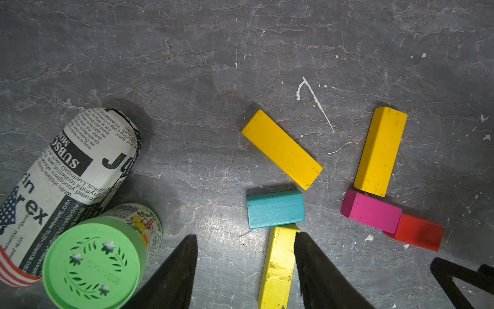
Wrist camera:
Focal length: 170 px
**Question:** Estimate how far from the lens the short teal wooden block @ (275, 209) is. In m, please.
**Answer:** 0.183 m.

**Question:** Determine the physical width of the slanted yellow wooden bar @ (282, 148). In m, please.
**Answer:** 0.031 m.

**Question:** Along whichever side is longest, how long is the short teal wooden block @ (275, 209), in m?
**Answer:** 0.061 m.

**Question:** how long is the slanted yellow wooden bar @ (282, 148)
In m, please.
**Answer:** 0.091 m.

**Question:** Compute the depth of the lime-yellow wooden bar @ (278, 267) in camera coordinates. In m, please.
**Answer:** 0.186 m.

